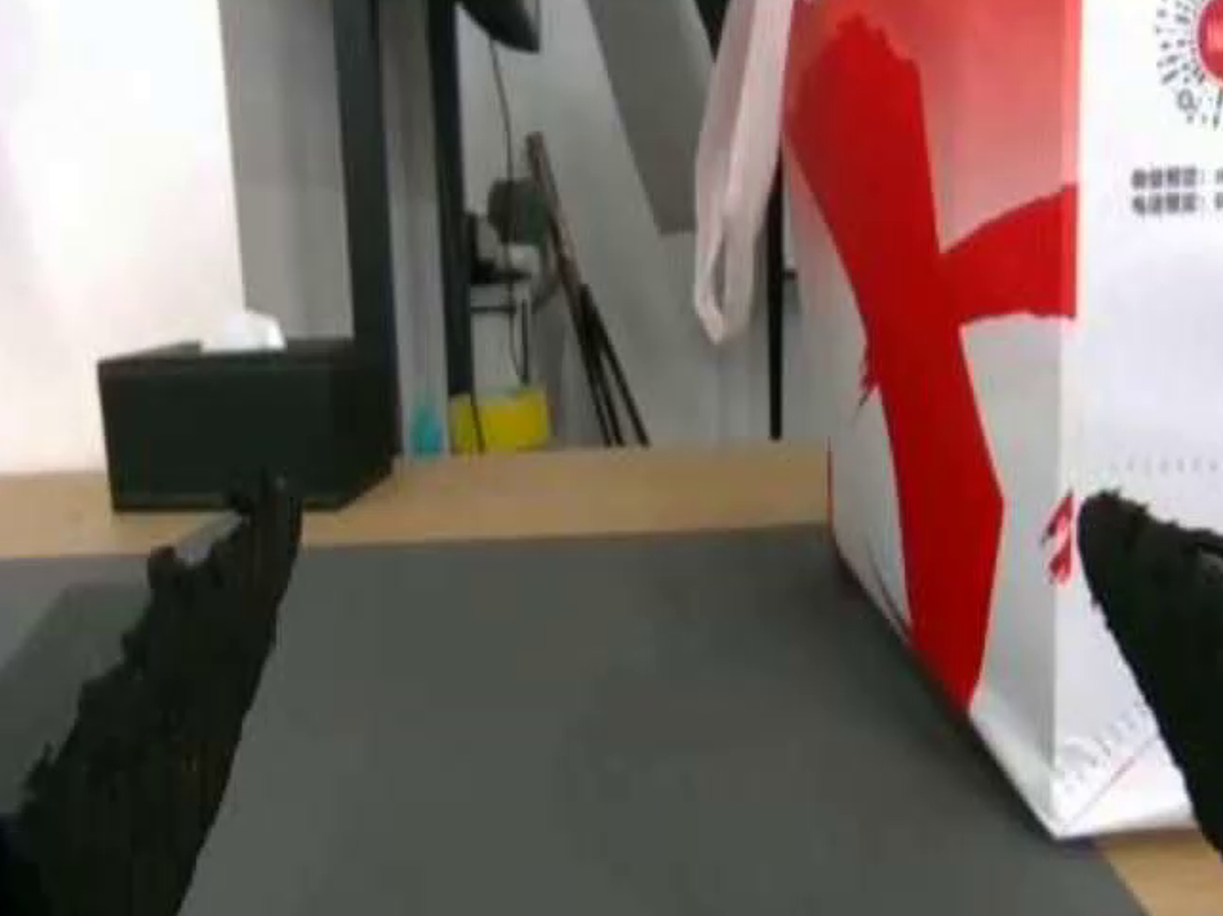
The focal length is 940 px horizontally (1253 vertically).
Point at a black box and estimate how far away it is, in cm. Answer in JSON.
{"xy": [199, 423], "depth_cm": 71.8}
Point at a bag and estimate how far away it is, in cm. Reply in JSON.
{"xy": [1067, 67], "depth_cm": 28.1}
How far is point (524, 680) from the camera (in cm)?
43.8
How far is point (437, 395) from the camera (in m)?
1.186
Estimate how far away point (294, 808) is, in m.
0.350
